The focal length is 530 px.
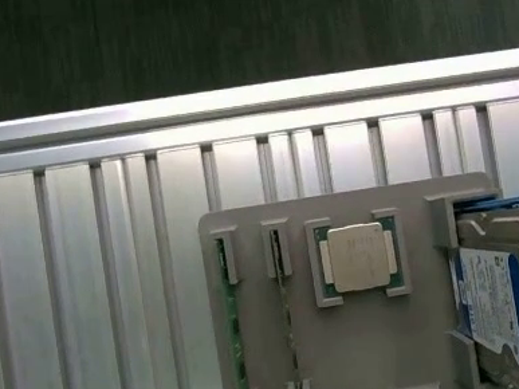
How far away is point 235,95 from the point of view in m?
0.38

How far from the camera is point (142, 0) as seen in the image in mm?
1284

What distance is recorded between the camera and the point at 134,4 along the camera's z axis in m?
1.28

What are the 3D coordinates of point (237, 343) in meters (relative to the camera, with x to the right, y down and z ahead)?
(-0.014, 0.098, 0.349)

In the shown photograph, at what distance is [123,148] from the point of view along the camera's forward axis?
38.6 cm

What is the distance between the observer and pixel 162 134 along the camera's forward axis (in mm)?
386

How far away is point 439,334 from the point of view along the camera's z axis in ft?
1.16

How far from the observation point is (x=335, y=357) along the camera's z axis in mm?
356

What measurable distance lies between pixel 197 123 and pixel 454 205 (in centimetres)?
18.6

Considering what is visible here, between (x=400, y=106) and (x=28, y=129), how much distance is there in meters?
0.26

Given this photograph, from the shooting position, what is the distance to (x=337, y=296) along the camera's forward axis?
350 mm

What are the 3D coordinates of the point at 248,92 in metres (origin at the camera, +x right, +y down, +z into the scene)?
(-0.007, -0.073, 0.383)

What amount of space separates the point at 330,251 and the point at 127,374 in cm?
16.7

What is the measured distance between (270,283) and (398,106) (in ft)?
0.51

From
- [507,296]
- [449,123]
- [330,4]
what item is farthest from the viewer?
[330,4]

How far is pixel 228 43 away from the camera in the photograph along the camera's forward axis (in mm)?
1262

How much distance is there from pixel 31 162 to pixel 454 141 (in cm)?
30.1

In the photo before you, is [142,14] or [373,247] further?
[142,14]

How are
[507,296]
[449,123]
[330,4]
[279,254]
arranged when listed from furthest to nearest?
[330,4], [449,123], [279,254], [507,296]

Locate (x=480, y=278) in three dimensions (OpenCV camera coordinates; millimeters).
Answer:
(128, 49, 293)

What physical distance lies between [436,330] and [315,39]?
39.74 inches

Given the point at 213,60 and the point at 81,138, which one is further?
the point at 213,60
